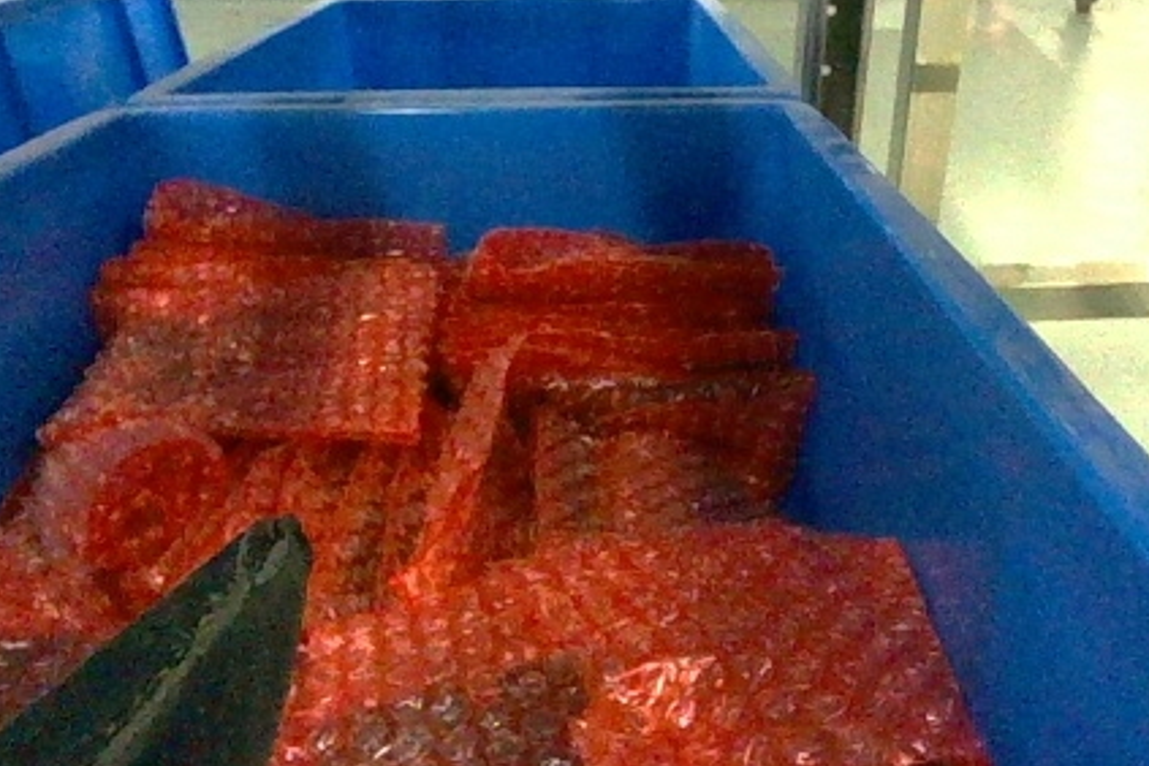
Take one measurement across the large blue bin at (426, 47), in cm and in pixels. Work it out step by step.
Real size: about 34.5 cm
Edge pixels: (237, 50), (755, 43)
Size in pixels = sqrt((755 - 237)^2 + (50 - 43)^2) = 518 px
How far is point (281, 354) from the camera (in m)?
0.425
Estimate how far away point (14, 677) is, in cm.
25.2
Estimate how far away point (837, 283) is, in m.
0.405
